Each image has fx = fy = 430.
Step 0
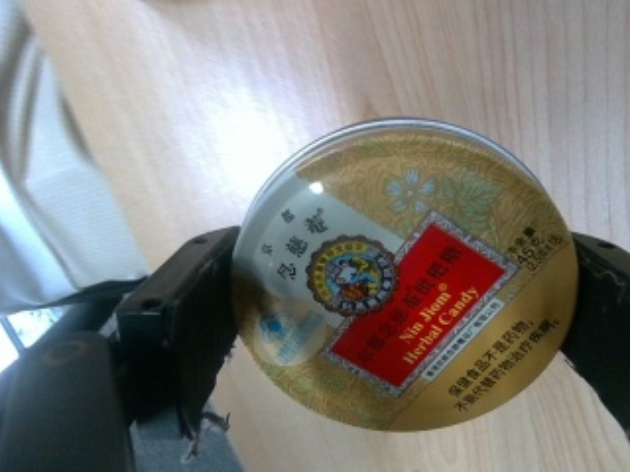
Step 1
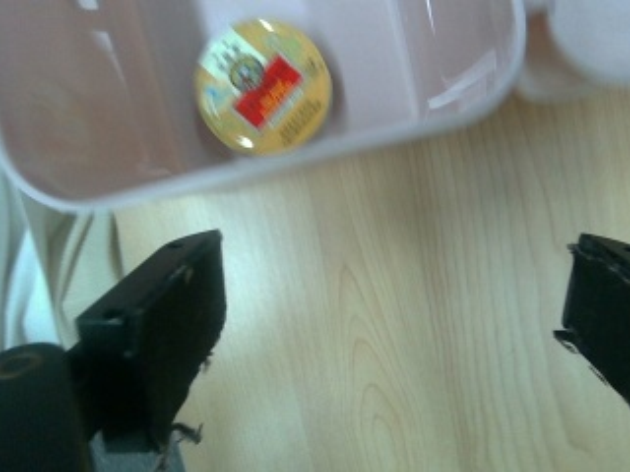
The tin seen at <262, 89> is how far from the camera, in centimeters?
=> approximately 22.2 cm
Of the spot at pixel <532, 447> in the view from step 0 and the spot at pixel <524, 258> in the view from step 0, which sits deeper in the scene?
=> the spot at pixel <532, 447> in the view from step 0
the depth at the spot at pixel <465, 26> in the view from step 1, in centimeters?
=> approximately 23.6 cm
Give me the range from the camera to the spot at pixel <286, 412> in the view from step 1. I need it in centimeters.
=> approximately 27.0 cm
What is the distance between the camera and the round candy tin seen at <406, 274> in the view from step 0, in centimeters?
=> approximately 7.9 cm
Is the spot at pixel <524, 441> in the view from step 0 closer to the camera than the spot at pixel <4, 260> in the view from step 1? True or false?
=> true
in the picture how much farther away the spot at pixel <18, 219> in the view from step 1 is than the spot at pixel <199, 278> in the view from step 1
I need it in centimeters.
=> approximately 19.0 cm
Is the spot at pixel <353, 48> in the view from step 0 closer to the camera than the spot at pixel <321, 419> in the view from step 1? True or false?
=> true
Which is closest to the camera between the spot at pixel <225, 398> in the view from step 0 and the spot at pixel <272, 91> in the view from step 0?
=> the spot at pixel <272, 91> in the view from step 0
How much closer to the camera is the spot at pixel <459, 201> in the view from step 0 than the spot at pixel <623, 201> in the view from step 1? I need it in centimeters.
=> 16.9 cm
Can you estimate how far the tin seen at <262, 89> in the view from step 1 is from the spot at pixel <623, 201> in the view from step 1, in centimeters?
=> approximately 22.0 cm
